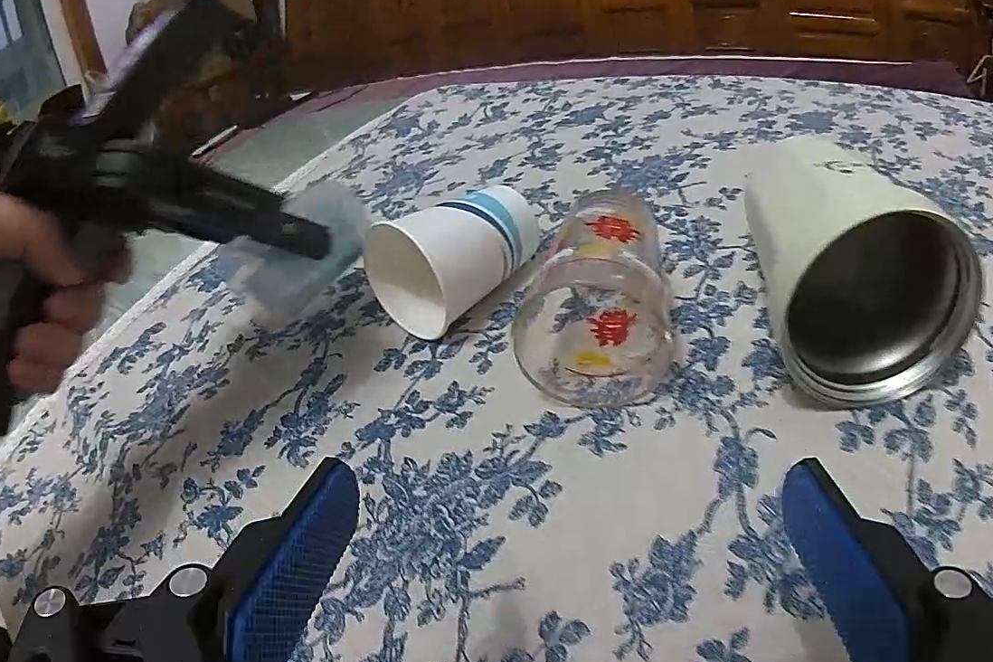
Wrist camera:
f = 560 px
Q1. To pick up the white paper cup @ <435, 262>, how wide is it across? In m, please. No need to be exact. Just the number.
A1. 0.06

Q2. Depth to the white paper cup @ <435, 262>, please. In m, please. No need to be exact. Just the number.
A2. 0.26

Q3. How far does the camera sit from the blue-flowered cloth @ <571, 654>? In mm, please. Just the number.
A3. 159

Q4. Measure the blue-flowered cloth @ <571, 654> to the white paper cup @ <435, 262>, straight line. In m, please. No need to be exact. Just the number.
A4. 0.18

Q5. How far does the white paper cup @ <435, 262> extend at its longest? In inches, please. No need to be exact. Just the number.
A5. 4

